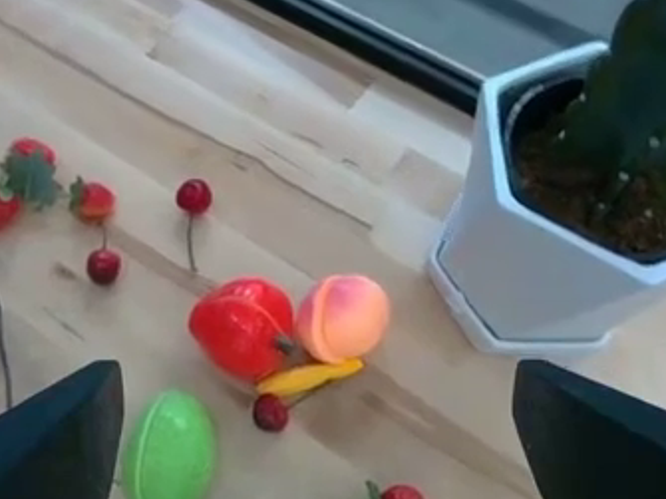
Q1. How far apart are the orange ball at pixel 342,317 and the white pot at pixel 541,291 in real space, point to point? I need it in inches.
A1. Roughly 4.3in.

